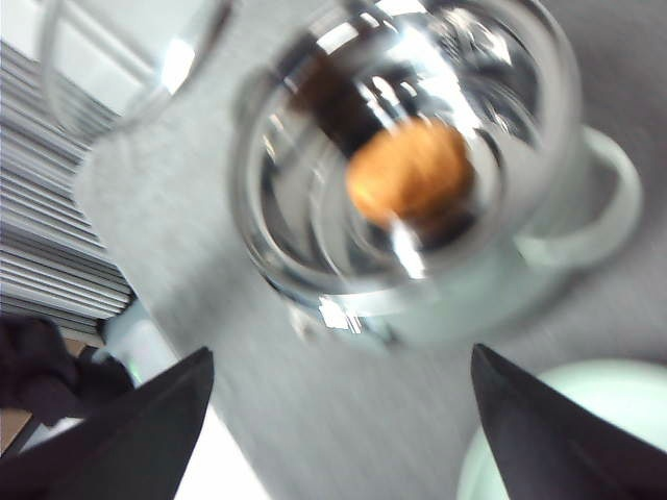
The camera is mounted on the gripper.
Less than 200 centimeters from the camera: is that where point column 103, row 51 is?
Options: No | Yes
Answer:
Yes
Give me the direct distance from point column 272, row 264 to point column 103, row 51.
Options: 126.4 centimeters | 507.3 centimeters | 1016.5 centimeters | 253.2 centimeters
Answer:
126.4 centimeters
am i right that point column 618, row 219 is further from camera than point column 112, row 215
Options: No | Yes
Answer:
No
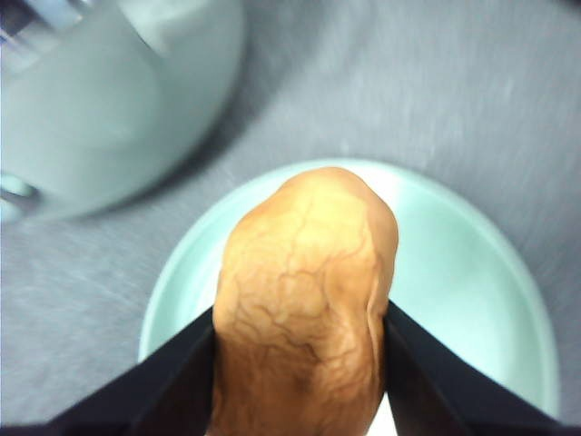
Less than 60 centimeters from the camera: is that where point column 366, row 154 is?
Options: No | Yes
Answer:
Yes
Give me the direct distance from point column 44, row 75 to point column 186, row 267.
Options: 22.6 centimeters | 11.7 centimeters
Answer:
11.7 centimeters
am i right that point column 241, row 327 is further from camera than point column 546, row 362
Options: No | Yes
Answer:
No
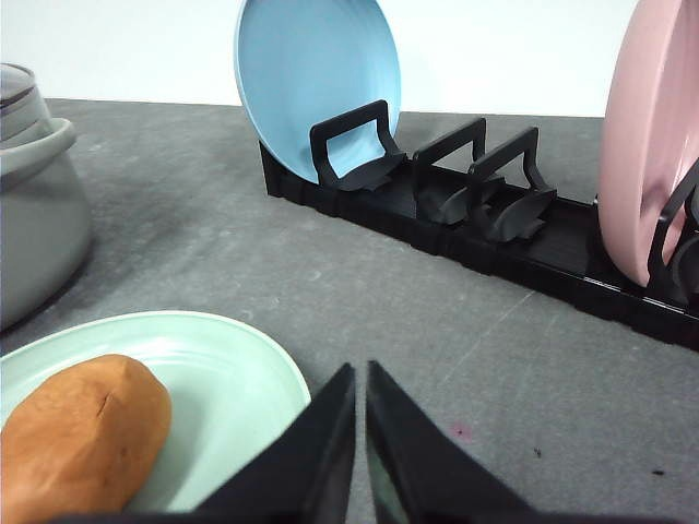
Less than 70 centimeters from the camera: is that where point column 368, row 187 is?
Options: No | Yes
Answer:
Yes
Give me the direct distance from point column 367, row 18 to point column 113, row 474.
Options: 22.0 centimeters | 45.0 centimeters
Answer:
45.0 centimeters
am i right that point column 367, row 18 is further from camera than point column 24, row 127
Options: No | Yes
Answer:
Yes
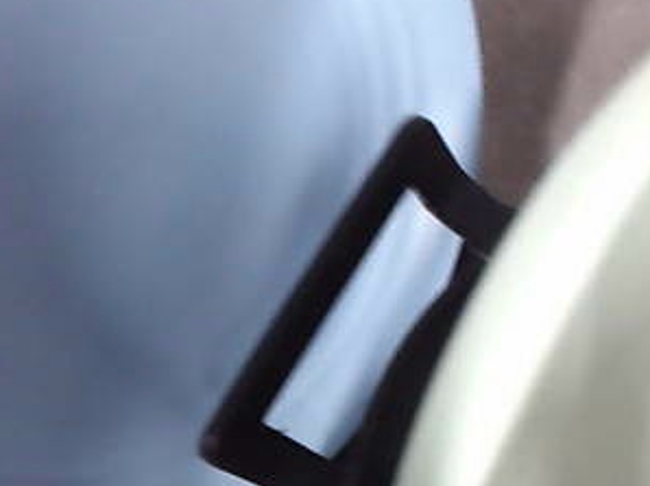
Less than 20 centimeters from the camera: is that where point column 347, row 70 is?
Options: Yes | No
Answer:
No
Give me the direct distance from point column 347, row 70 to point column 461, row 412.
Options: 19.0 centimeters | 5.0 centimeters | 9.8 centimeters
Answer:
19.0 centimeters
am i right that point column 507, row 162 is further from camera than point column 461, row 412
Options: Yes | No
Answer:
Yes
